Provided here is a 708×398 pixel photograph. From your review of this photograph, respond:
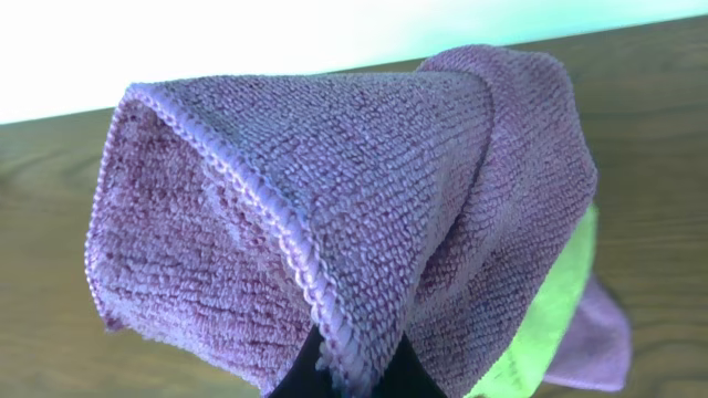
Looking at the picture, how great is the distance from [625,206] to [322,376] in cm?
34.2

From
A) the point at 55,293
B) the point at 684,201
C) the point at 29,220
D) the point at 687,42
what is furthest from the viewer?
the point at 29,220

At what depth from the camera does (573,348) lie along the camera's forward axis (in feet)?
0.87

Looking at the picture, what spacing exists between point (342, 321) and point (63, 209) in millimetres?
542

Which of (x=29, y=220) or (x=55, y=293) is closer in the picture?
(x=55, y=293)

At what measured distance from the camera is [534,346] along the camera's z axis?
0.25 metres

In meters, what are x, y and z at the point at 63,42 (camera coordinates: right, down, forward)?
(-0.359, -0.194, 0.444)

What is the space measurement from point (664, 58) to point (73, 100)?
29.01 inches

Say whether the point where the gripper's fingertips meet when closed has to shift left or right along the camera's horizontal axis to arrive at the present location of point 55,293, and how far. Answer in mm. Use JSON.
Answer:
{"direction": "left", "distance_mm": 343}

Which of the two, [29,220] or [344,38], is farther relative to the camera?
[29,220]

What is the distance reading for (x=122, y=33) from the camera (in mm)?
427

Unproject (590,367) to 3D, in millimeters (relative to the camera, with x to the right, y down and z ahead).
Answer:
(175, 124, 260)

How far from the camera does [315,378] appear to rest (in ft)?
0.20

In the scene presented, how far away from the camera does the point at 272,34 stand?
41.4 centimetres

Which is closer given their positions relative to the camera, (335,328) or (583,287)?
(335,328)

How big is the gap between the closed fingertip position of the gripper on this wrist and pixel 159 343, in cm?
34.6

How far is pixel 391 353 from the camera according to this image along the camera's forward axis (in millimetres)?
69

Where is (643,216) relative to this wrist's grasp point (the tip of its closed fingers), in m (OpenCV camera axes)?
(0.245, -0.019, 0.203)

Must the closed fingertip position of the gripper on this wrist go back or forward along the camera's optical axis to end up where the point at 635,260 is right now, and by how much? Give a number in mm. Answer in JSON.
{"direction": "forward", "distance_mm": 193}

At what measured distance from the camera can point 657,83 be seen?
1.105 ft

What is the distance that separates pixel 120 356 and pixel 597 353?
0.43m

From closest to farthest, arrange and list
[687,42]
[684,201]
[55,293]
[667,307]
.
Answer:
1. [667,307]
2. [684,201]
3. [687,42]
4. [55,293]

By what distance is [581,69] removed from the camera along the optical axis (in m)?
0.36

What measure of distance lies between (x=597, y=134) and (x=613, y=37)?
11.8 cm

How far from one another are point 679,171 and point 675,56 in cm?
12.4

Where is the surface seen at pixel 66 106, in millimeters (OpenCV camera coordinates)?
(-424, -136, 530)

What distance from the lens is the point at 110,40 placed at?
0.44 metres
